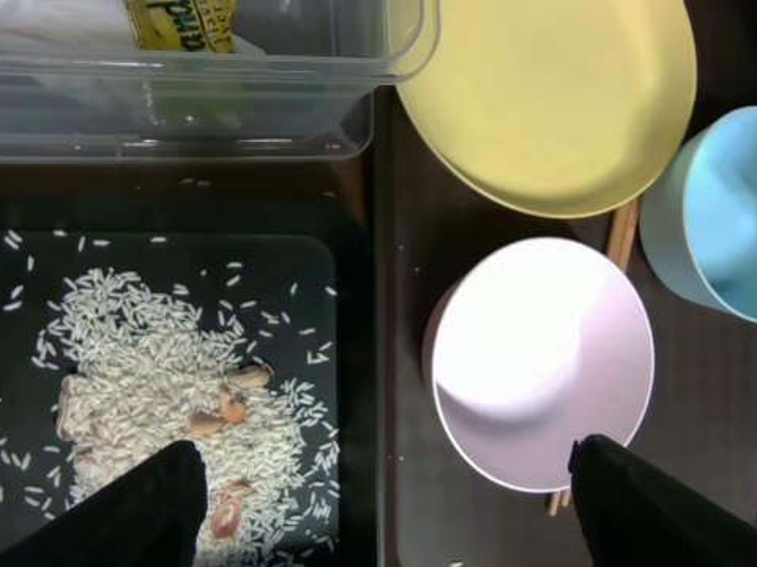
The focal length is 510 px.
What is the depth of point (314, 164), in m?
0.255
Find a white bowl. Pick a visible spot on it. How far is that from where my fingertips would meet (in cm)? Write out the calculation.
Where the fingertips would meet: at (378, 465), depth ~ 9.5 cm
White bowl: at (540, 339), depth ~ 28.8 cm
Ahead = object depth - fingertip depth = 28.8 - 9.5 = 19.3 cm
Right of the fingertips ~ 8.9 cm
Down from the fingertips ~ -0.3 cm
Straight-line distance = sqrt(ahead**2 + right**2 + down**2) = sqrt(19.3**2 + 8.9**2 + (-0.3)**2) = 21.3 cm
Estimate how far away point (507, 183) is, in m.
0.282
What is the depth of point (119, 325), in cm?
22.9
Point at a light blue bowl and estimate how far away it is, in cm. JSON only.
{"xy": [735, 257], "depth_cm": 31.8}
